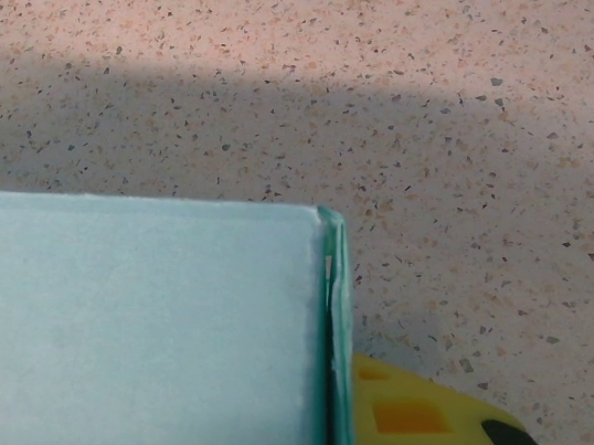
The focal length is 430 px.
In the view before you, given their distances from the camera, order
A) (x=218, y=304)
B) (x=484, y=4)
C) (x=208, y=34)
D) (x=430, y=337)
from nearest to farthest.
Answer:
(x=218, y=304) → (x=430, y=337) → (x=484, y=4) → (x=208, y=34)

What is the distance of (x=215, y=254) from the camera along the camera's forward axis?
0.199 feet

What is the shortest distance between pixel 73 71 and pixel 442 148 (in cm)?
17.5

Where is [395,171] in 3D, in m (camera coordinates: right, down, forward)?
(0.037, -0.019, 0.161)

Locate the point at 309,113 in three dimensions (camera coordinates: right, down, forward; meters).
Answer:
(0.005, -0.045, 0.176)

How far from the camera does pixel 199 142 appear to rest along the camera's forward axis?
0.601 feet

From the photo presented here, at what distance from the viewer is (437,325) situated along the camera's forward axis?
0.470 ft

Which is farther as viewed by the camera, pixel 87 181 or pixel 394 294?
pixel 87 181

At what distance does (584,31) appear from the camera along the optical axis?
0.160 metres

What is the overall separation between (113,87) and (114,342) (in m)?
0.176

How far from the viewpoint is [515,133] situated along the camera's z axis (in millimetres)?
155

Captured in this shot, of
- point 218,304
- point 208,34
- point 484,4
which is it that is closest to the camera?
point 218,304

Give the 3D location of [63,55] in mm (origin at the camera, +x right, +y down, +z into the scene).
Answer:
(-114, -82, 214)

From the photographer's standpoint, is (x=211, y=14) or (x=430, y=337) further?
(x=211, y=14)

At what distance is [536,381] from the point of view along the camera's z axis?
0.132 m

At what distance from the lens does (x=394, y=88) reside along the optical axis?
17.0cm

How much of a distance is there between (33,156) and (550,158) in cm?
21.7

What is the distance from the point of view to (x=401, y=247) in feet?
0.502

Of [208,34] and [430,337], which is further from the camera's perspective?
[208,34]

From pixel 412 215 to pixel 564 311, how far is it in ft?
0.191

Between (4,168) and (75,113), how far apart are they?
0.134 feet

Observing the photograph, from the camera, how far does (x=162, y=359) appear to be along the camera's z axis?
0.183 feet

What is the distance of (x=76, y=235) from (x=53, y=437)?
0.085ft
